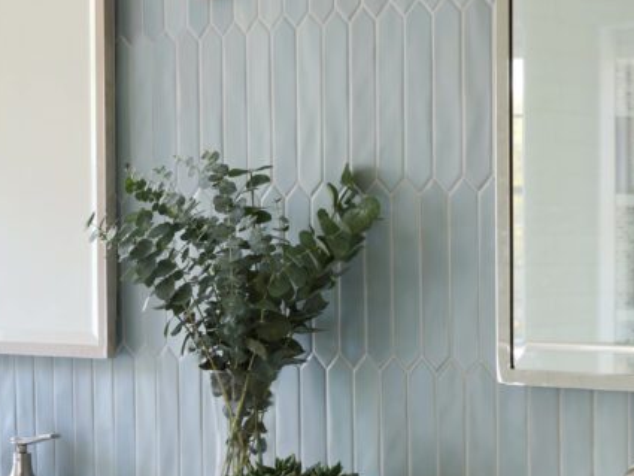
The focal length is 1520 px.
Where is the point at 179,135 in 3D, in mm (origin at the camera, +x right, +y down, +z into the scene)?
(-202, -152, 2243)

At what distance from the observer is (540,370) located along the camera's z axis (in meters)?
1.86

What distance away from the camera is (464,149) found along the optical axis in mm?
1944

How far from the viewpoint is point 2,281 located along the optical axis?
2.43 meters

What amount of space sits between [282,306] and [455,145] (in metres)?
0.30

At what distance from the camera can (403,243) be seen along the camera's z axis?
2.00 meters

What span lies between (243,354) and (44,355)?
0.52 metres

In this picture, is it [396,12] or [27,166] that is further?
[27,166]

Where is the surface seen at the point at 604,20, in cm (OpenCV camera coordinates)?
(34, -26, 184)

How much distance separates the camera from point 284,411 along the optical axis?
2.11 m

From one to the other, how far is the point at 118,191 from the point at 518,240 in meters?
0.69

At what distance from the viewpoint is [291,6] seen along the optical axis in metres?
2.11

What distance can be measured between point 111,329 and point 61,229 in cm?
19

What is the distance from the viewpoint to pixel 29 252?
2.39 m

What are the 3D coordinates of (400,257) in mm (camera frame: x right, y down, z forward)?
(108, 25, 2002)

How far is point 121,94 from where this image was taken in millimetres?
2310

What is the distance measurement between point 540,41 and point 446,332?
1.25 feet

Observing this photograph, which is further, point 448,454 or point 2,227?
point 2,227

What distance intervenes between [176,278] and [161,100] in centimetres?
35

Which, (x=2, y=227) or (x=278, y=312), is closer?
(x=278, y=312)

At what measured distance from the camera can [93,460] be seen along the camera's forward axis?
7.67ft
